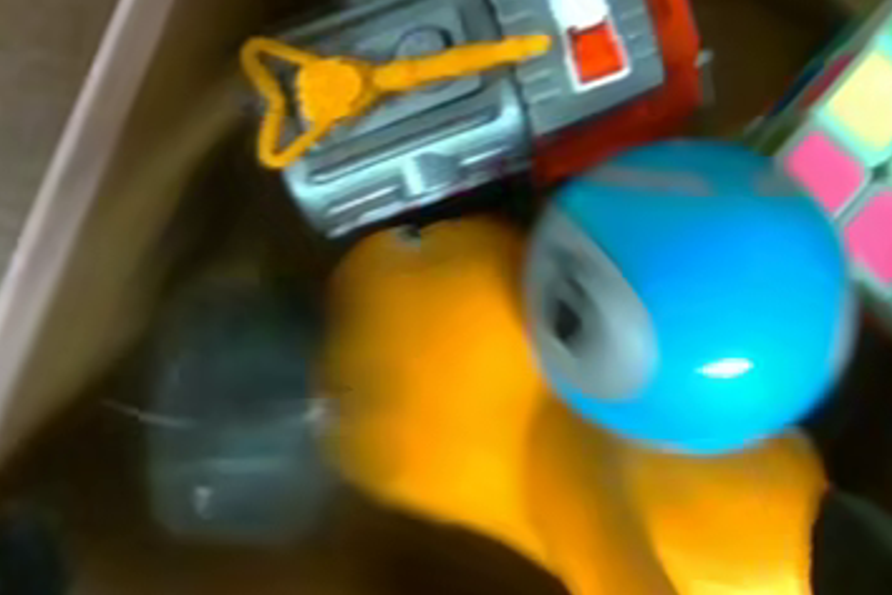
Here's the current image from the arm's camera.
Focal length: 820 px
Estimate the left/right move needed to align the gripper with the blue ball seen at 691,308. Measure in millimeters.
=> 46 mm to the right.
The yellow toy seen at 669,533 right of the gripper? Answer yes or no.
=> Yes.
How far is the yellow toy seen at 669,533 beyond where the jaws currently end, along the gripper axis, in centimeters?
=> 5.2 cm.
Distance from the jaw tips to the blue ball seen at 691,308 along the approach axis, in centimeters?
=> 4.8 cm.
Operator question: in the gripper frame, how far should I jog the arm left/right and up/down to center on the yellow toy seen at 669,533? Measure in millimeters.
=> 50 mm to the right / 48 mm down.
